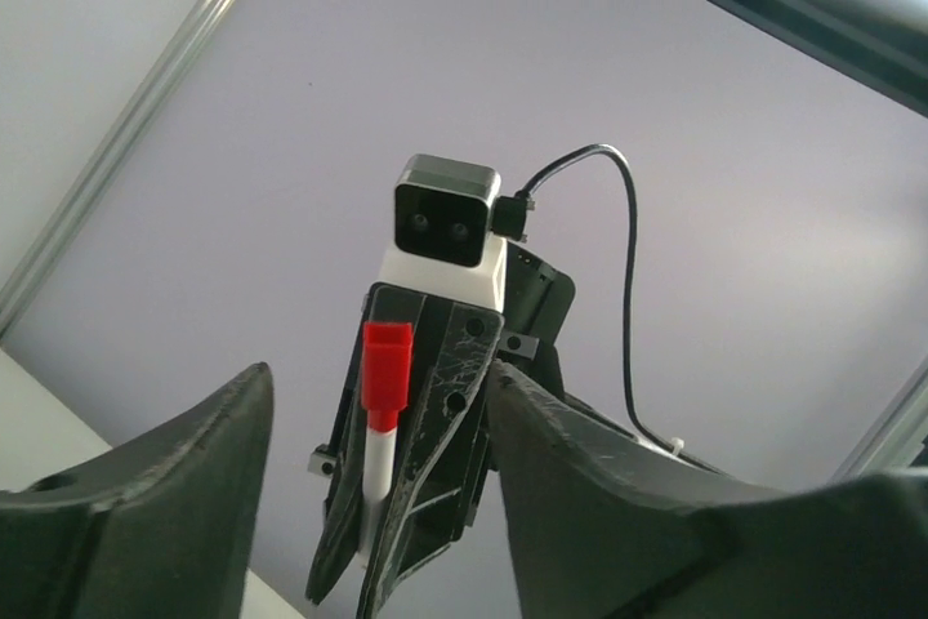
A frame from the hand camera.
Query: Would you mind estimating how wide the small red plastic cap is in inches?
Result: 0.5 in
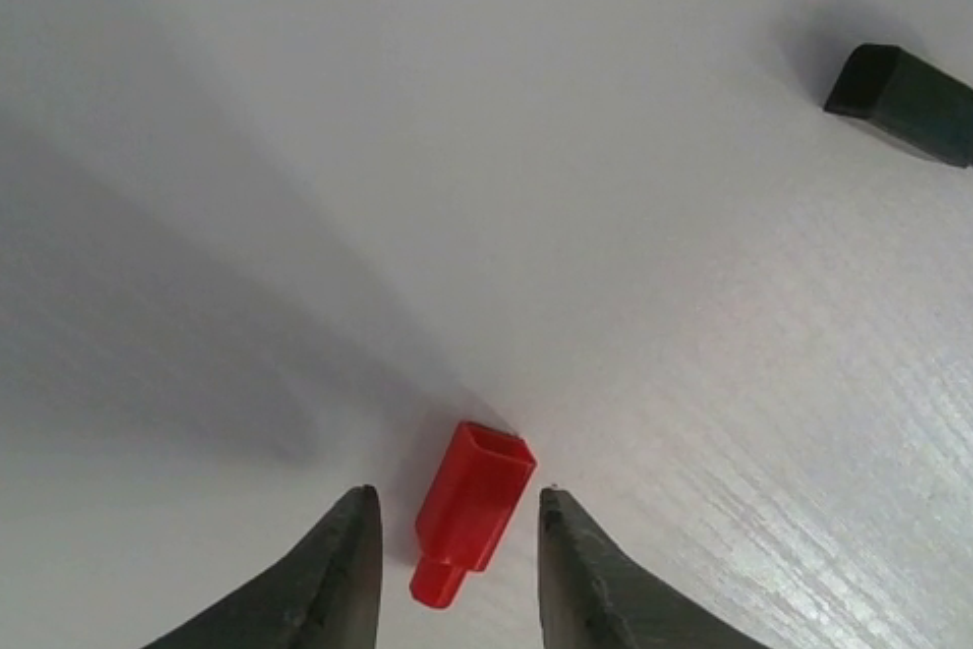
Query: Would you mind estimating how wide the red pen cap is in inches?
Result: 0.6 in
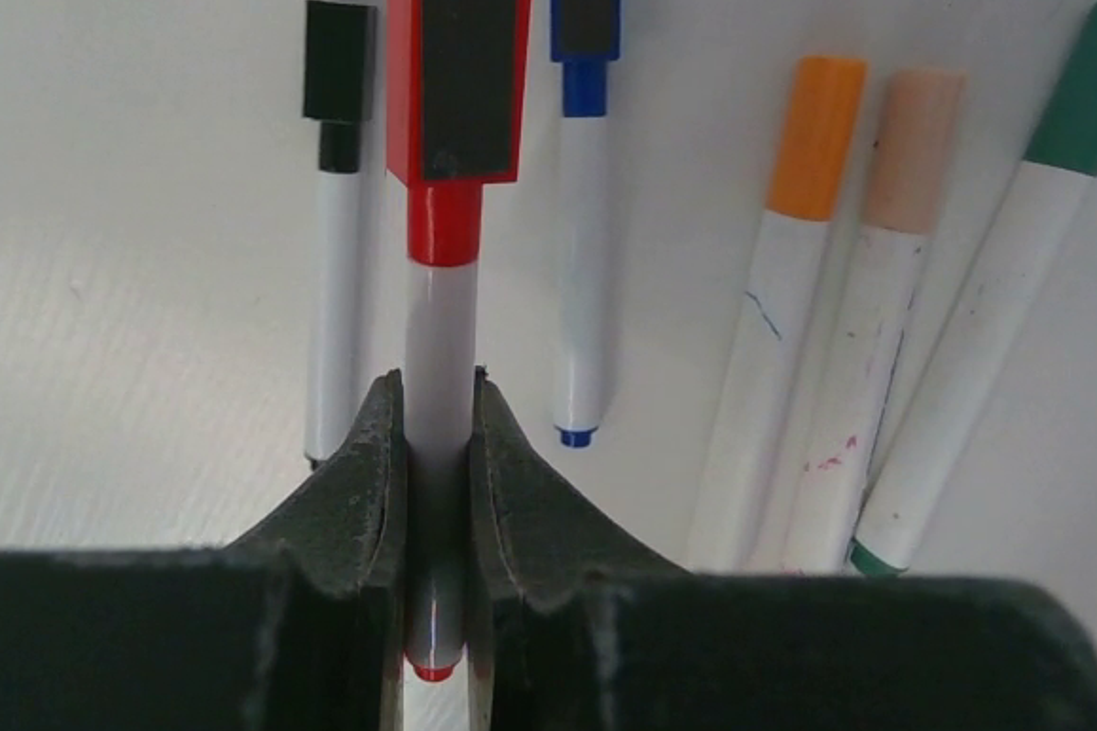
Query: Would you mind estimating how wide the cap at pixel (825, 93) is in inches?
Result: 0.5 in
